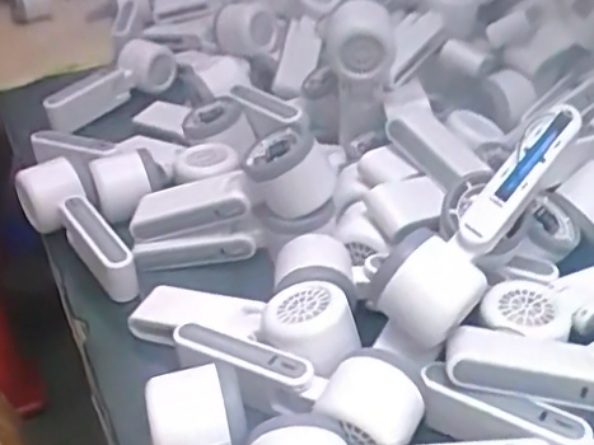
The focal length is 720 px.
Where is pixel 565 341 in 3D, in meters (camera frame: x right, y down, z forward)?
(0.167, 0.074, 0.446)

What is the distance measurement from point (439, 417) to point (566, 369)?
0.08 metres

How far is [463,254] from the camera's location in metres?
0.44

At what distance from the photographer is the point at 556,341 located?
0.45 meters

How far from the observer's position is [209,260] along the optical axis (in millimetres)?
573

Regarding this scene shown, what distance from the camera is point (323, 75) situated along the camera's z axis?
683 mm

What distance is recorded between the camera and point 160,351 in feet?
1.72

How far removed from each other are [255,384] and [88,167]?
0.26 meters

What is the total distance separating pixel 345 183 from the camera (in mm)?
585

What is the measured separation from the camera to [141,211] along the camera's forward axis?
594 millimetres

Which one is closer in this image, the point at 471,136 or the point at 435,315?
the point at 435,315

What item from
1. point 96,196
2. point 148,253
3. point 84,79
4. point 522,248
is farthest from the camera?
point 84,79

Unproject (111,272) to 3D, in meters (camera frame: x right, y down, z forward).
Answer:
(-0.139, 0.037, 0.540)

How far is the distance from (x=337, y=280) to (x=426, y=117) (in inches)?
7.37

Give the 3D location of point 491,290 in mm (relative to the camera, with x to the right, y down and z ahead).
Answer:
(131, 46, 483)

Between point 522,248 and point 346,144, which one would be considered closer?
point 522,248

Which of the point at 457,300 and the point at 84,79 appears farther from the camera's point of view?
the point at 84,79

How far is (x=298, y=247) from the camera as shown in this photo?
53.6 cm

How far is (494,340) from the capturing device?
438mm

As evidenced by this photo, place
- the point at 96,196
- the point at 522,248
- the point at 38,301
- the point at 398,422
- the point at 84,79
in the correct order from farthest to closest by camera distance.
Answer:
the point at 38,301 → the point at 84,79 → the point at 96,196 → the point at 522,248 → the point at 398,422

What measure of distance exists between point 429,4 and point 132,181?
334 millimetres

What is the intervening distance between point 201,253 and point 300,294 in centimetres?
11.8

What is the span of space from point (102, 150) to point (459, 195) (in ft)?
1.07
